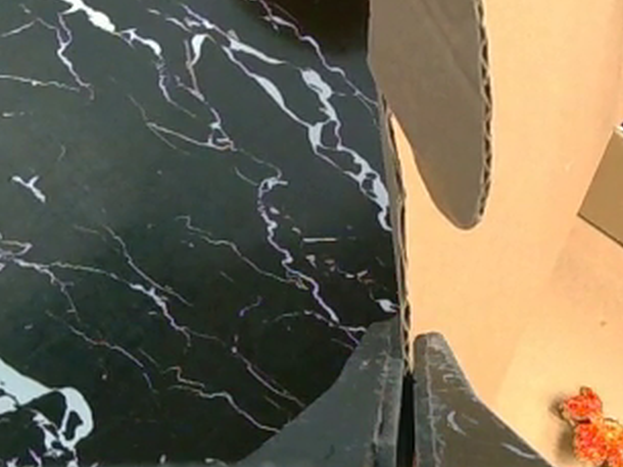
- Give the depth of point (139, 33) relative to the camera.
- around 40.5 centimetres
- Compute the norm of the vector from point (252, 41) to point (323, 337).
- around 16.8 centimetres
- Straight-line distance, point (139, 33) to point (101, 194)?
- around 9.6 centimetres
